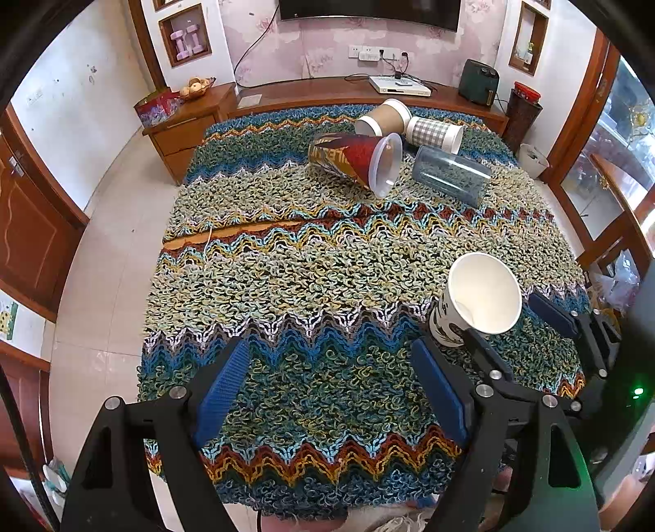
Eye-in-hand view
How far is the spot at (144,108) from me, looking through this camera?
about 80.6 centimeters
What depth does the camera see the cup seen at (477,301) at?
about 20.8 centimeters
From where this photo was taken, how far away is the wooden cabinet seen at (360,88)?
about 115.6 centimeters
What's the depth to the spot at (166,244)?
about 31.6 centimeters
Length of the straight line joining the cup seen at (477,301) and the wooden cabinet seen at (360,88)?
about 144.6 centimeters
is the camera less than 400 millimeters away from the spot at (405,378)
yep
